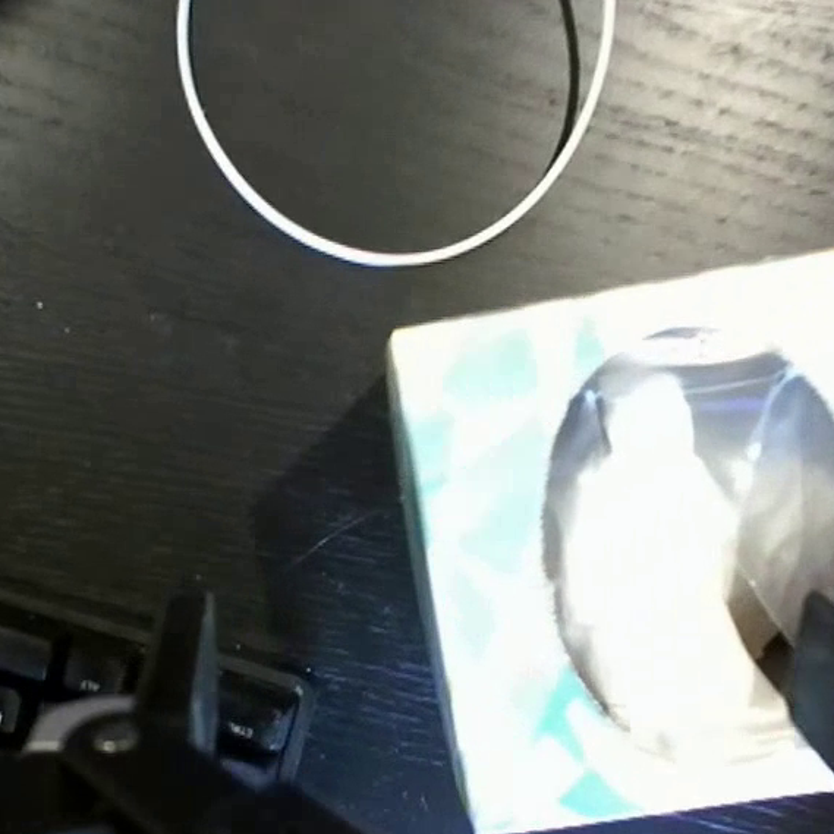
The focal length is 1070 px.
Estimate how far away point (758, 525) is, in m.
0.25
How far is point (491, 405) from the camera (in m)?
0.22
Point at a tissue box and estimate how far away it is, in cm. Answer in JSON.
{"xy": [630, 507], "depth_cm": 23.8}
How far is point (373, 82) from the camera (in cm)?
34.3
